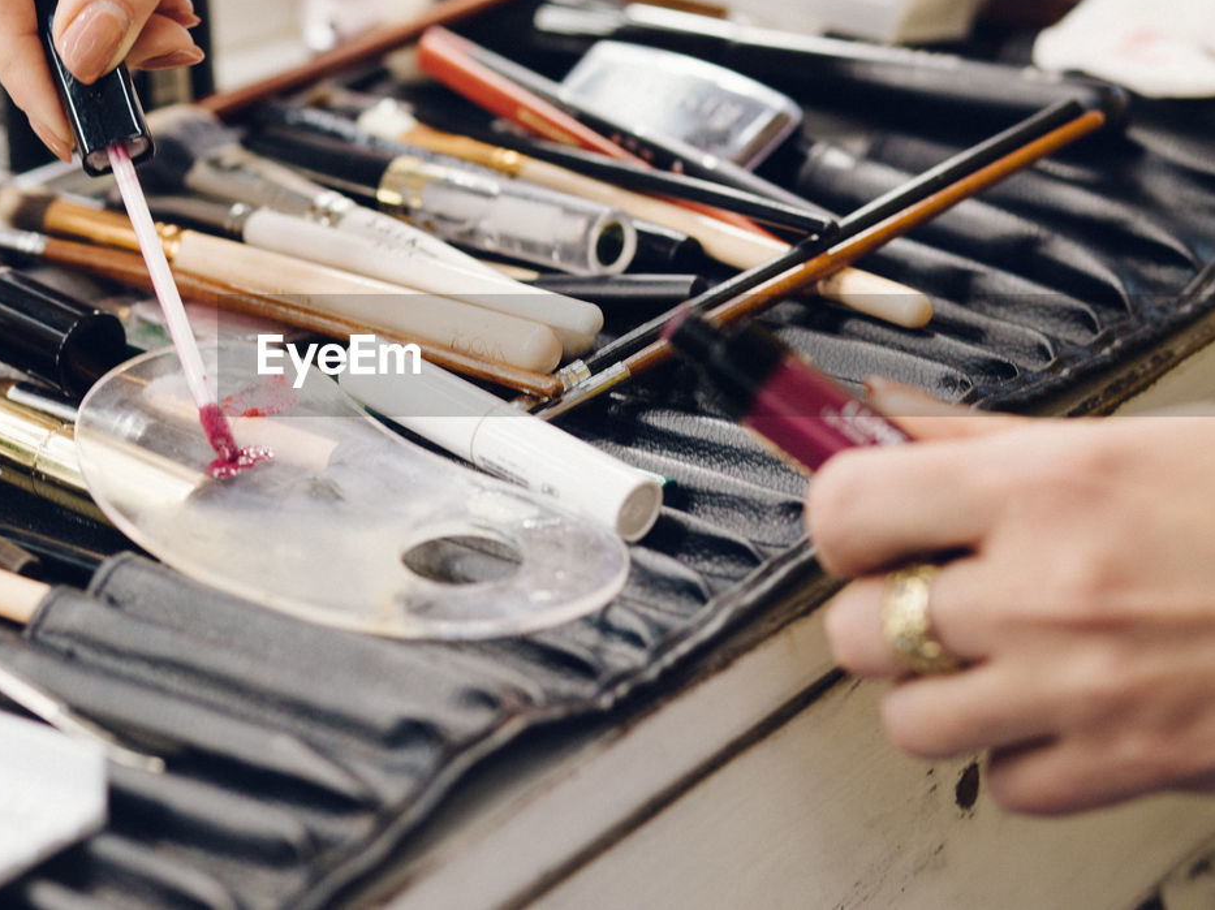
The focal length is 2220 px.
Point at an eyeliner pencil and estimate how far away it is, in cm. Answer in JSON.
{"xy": [835, 245], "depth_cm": 52.6}
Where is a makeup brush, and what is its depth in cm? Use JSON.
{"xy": [650, 208], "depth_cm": 55.0}
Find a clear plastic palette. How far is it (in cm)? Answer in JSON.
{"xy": [331, 507], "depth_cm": 45.2}
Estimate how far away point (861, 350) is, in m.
0.512
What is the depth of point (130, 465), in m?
0.460
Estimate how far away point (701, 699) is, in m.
0.426
